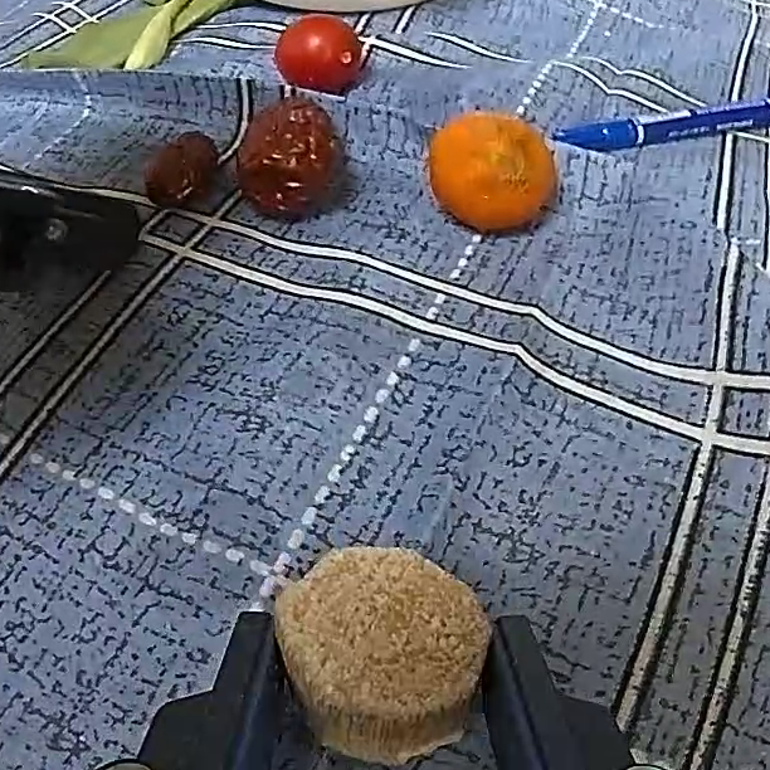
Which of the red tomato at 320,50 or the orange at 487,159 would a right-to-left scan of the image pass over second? The red tomato.
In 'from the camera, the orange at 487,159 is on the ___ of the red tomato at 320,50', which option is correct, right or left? Right.
